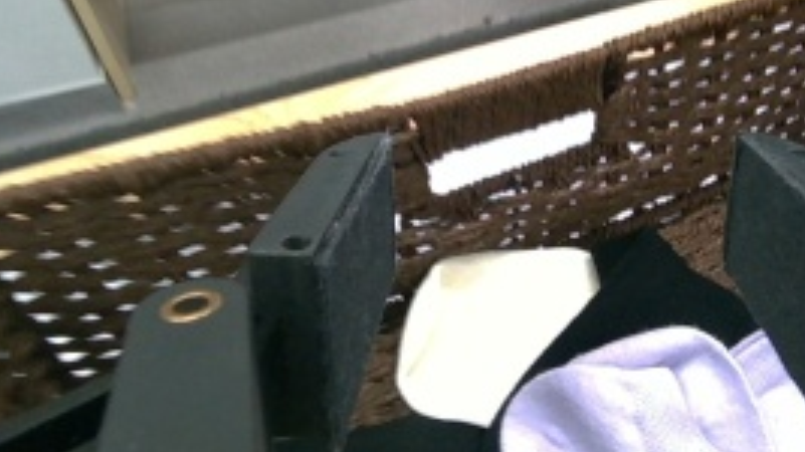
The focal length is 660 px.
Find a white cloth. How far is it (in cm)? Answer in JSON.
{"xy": [495, 302], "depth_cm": 27.9}
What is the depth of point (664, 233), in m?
0.329
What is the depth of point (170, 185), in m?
0.212
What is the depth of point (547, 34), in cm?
49.4
